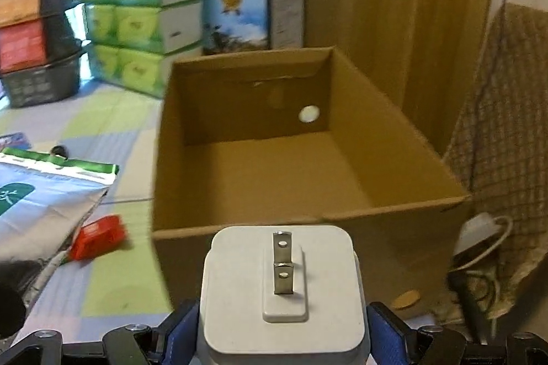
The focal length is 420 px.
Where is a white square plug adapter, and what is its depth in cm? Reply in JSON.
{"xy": [282, 325], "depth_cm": 11.8}
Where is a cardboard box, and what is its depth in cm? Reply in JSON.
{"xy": [236, 159], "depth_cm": 53.9}
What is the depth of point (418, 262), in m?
0.291
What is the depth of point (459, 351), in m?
0.082
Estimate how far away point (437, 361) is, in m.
0.079
